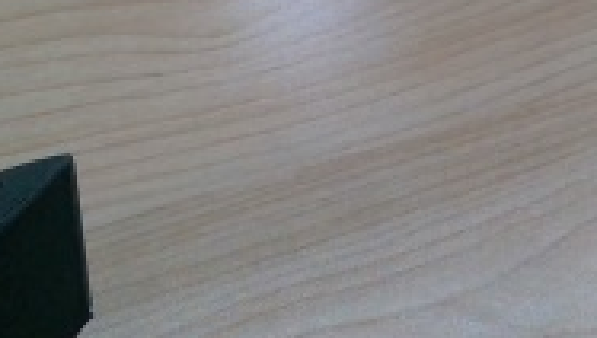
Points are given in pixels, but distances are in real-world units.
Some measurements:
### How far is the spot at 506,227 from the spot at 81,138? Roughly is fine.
0.09 meters.

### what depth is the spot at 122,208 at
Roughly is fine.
0.15 meters.

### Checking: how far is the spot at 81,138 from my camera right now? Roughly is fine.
0.16 meters.

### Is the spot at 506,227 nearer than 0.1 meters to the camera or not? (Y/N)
N.

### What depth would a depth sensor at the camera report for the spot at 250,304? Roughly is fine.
0.13 meters.

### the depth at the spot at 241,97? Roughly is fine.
0.16 meters.

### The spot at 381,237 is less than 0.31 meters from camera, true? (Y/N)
Y.

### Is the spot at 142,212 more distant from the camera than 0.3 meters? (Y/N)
N.

